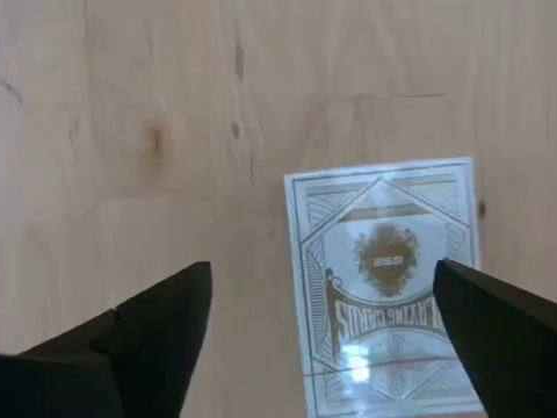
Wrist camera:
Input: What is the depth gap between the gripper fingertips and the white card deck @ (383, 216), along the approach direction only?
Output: Approximately 4.1 centimeters
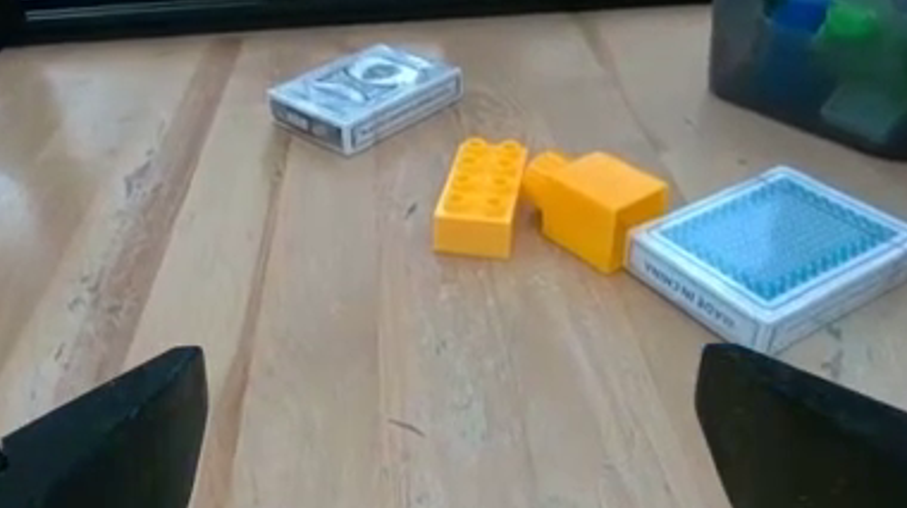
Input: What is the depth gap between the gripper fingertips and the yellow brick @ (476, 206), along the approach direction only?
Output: Approximately 21.1 centimeters
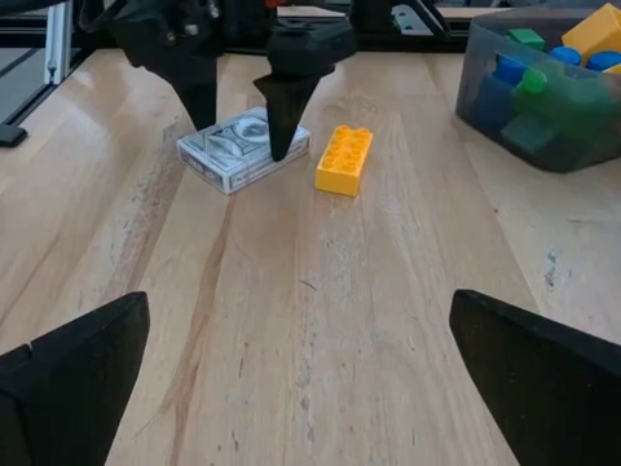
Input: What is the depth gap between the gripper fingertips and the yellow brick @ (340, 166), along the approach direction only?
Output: Approximately 21.5 centimeters
